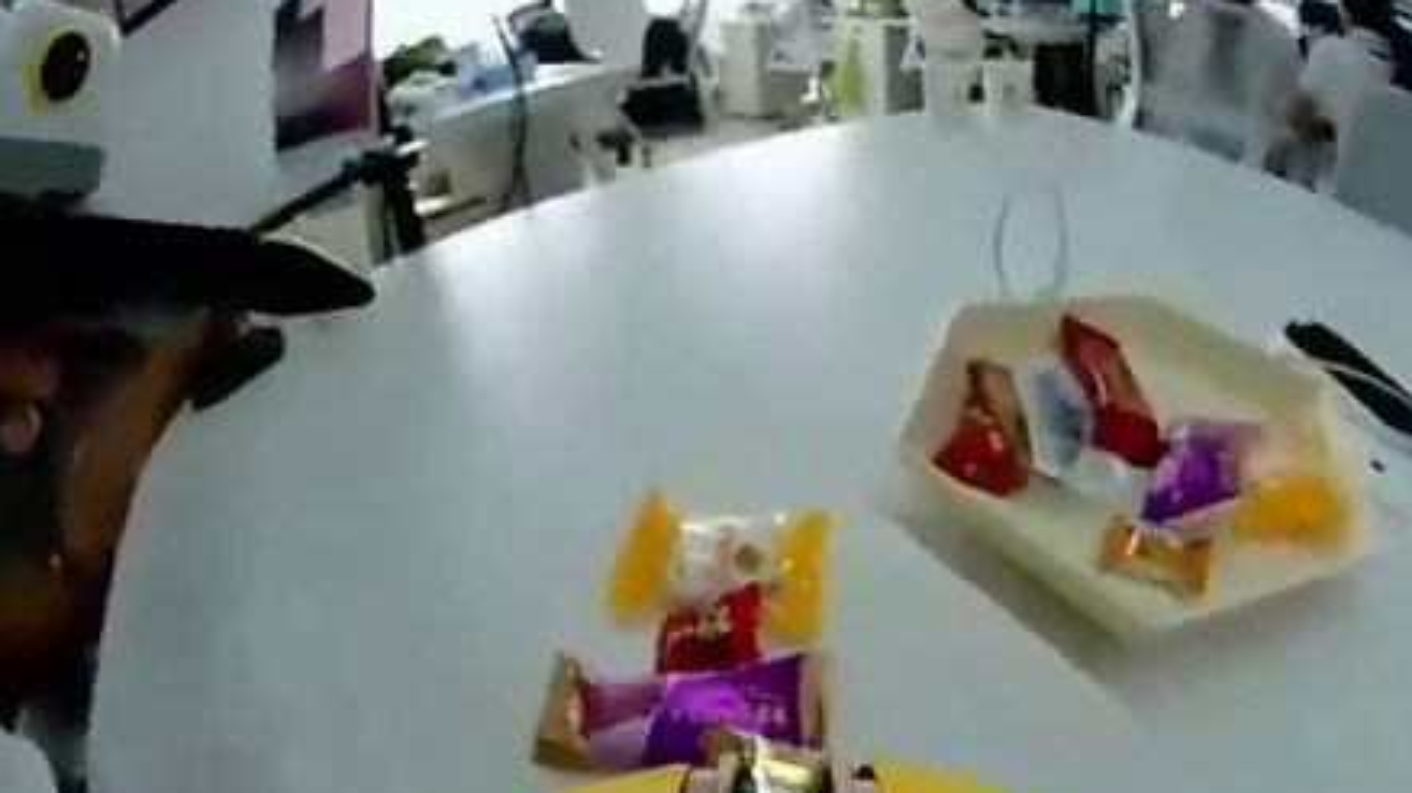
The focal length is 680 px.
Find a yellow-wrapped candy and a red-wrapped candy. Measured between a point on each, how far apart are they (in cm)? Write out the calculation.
Yellow-wrapped candy: at (675, 562), depth ≈ 23.3 cm
Red-wrapped candy: at (1126, 423), depth ≈ 26.6 cm
Gap in the image plane ≈ 19.2 cm
Depth gap = 26.6 − 23.3 = 3.3 cm
Straight-line distance = √(gap in the image plane² + depth gap²) = √(19.2² + 3.3²) = 19.5 cm
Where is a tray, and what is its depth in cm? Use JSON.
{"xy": [1197, 369], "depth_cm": 30.6}
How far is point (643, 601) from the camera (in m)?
0.23
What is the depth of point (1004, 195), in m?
0.57
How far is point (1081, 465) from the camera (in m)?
0.26
